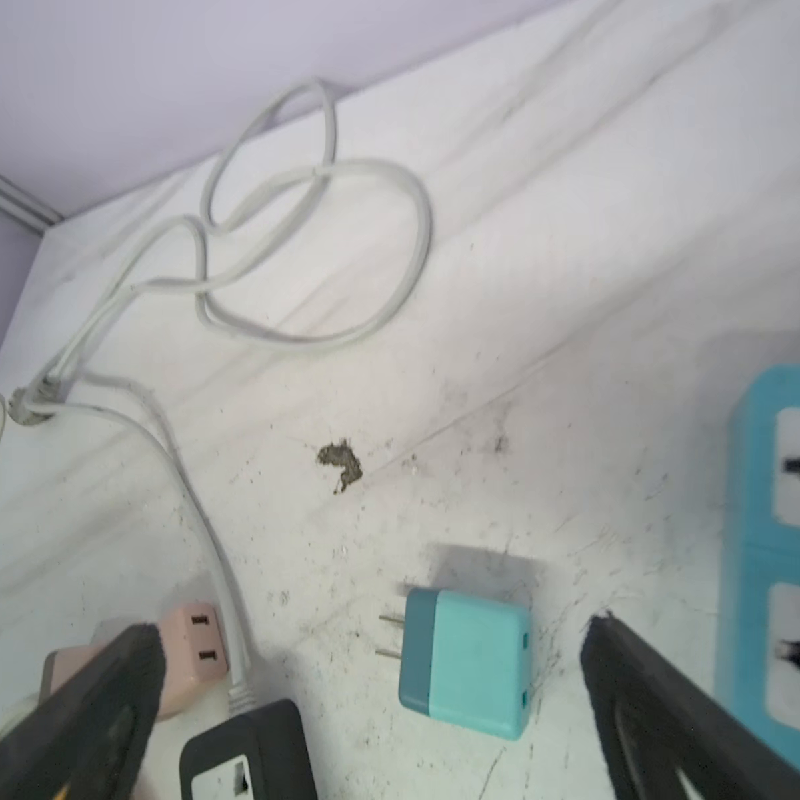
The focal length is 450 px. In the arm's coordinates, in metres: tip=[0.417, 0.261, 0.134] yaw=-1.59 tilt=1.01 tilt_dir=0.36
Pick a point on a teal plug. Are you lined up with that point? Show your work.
Teal plug: at (466, 637)
Going straight down, the gripper lands at: (489, 629)
Offset right in the image ~ -0.009 m
Offset up in the image ~ -0.002 m
Image right, in the arm's axes = (cos(yaw), sin(yaw)) = (cos(-1.59), sin(-1.59)) = (-0.019, -1.000)
Image up, in the arm's axes = (-sin(yaw), cos(yaw)) = (1.000, -0.019)
Move = offset right * image right + offset up * image up = -0.009 * (-0.019, -1.000) + (-0.002) * (1.000, -0.019) = (-0.002, 0.009) m
Goal = tip + move = (0.417, 0.261) + (-0.002, 0.009) = (0.415, 0.270) m
Distance to move = sqrt((-0.002)**2 + 0.009**2) = 0.009 m
Lined up (within 0.02 m)? 0.009 < 0.02, so yes
